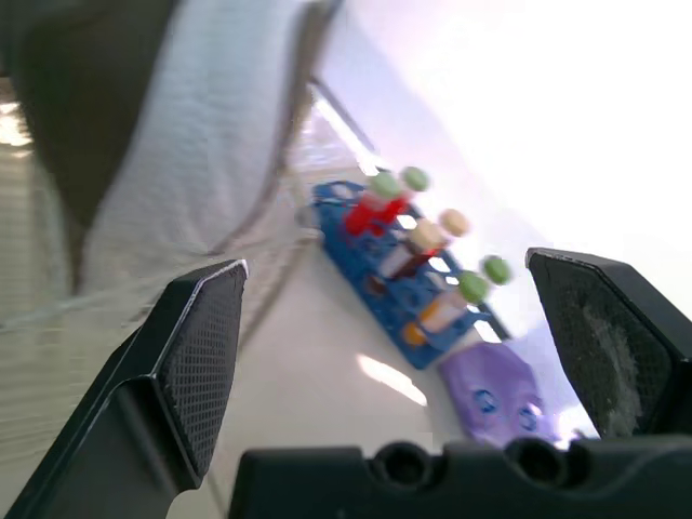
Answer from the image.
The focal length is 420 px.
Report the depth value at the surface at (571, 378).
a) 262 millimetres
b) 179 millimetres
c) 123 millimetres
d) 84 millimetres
d
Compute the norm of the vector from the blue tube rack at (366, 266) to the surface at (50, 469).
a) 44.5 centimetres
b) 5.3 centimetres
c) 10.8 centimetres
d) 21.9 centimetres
a
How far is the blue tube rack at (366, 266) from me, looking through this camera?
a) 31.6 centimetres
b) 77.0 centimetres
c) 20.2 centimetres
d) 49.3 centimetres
d
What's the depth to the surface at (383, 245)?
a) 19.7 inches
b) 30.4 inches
a
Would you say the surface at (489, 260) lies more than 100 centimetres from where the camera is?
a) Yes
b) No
b
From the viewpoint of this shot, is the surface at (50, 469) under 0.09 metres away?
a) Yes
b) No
a
